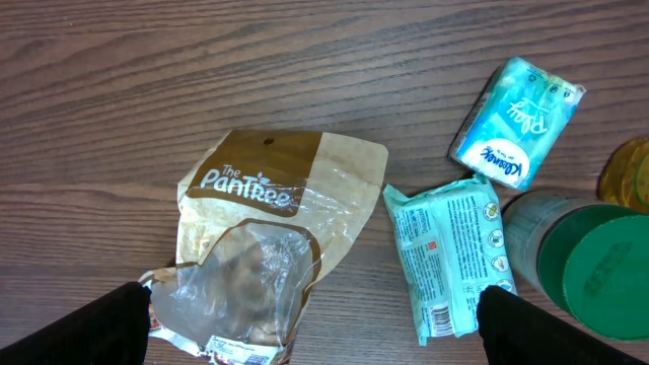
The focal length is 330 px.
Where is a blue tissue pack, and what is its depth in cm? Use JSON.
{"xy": [517, 121], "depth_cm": 21.0}
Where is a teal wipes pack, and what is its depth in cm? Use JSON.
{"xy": [445, 252], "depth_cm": 22.7}
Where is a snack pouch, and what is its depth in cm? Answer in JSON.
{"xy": [266, 238], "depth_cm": 21.7}
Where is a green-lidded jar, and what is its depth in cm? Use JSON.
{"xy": [587, 269], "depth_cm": 16.3}
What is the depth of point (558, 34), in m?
0.226
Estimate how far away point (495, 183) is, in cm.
24.1
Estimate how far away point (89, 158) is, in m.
0.274
